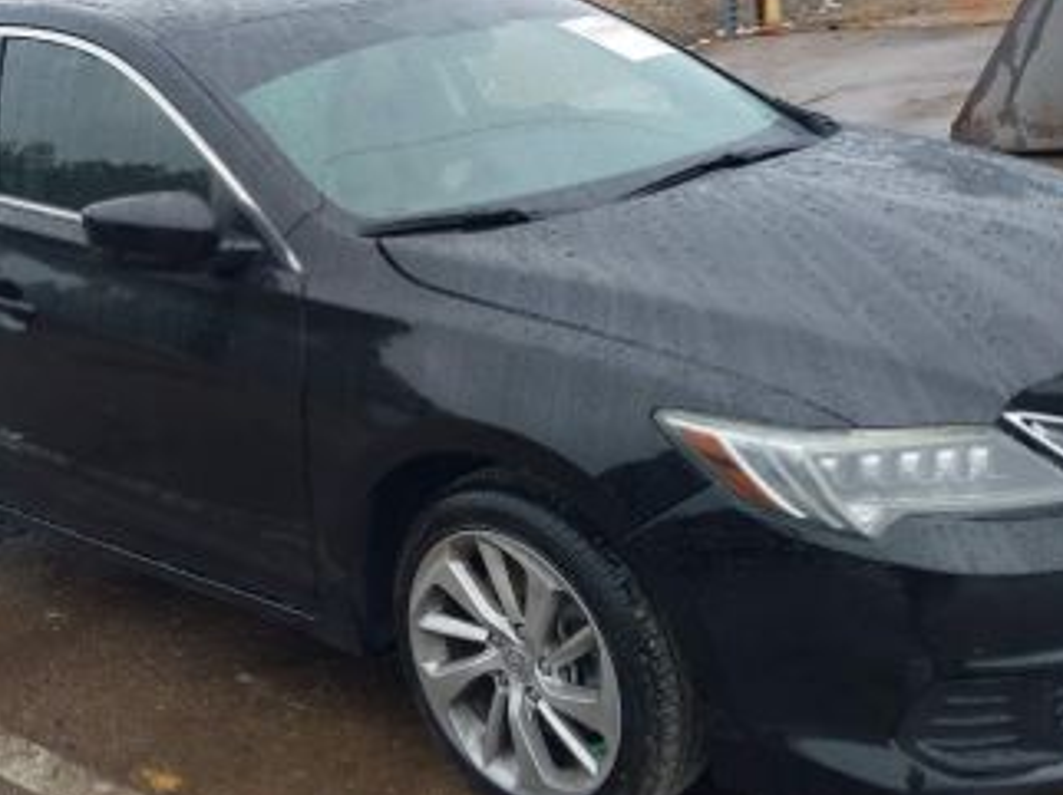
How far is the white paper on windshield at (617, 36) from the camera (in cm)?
462.1
